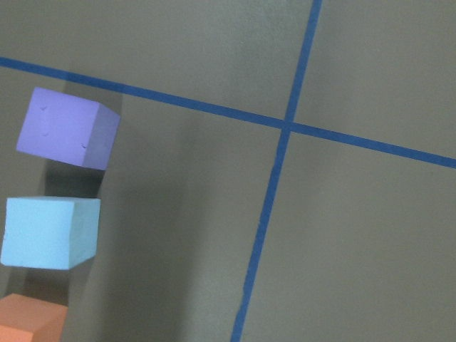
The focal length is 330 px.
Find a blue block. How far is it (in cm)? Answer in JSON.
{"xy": [51, 231], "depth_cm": 27.7}
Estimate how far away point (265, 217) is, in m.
0.351
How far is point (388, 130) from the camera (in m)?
0.357
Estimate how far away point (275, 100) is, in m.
0.357
